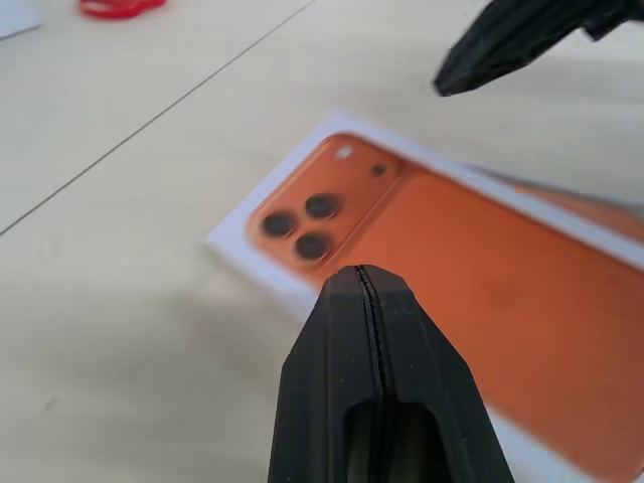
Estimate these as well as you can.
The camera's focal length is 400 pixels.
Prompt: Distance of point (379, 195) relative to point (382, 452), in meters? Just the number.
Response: 0.137

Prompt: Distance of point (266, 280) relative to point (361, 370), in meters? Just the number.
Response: 0.122

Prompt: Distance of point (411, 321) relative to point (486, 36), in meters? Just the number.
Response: 0.148

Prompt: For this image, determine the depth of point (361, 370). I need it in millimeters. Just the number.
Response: 60

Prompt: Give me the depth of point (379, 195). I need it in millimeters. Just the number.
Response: 185

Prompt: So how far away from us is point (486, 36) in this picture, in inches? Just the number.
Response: 6.5

